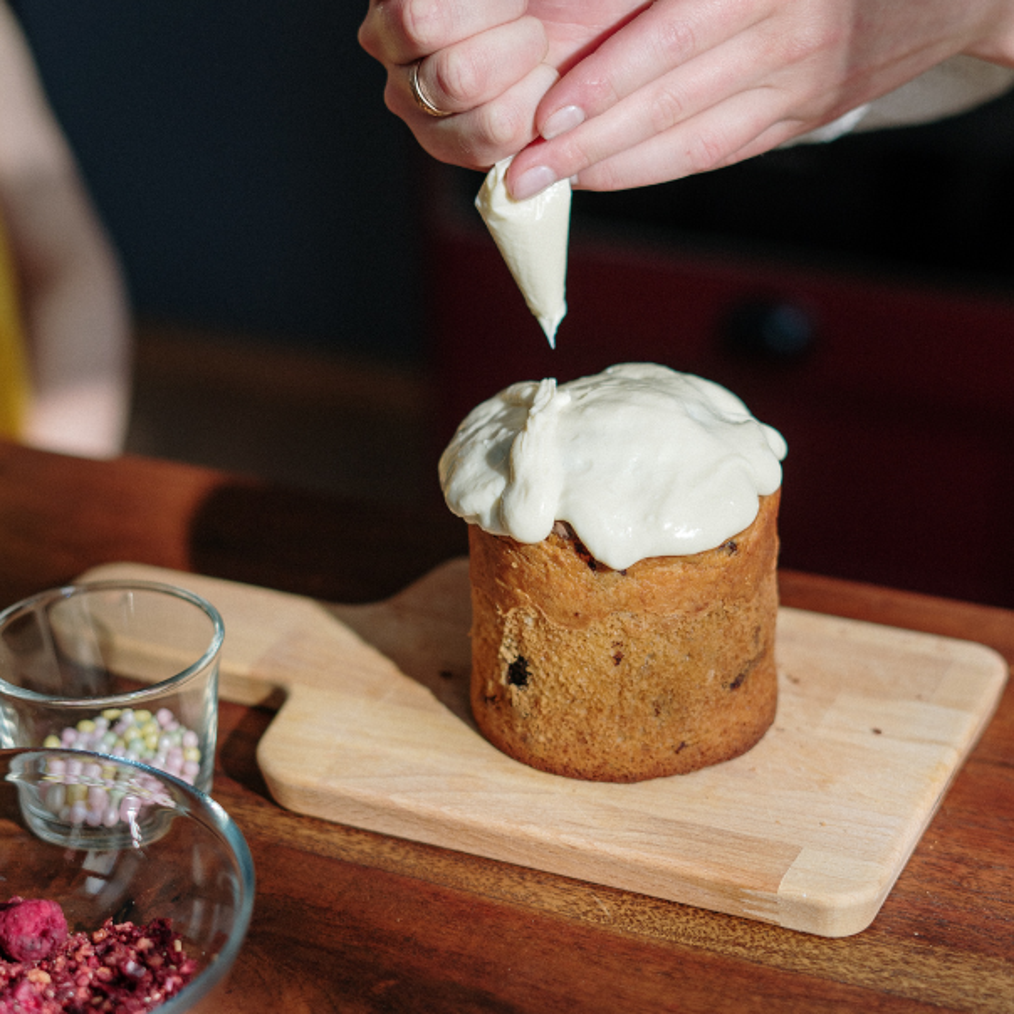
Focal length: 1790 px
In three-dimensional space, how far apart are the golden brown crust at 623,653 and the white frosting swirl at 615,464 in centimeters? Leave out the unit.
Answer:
5.8
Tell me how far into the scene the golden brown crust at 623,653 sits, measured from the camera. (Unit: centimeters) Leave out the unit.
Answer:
53.4
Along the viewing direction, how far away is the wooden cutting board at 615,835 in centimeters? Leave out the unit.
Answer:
51.4
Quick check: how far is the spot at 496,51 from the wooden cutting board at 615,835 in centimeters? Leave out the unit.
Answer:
22.7
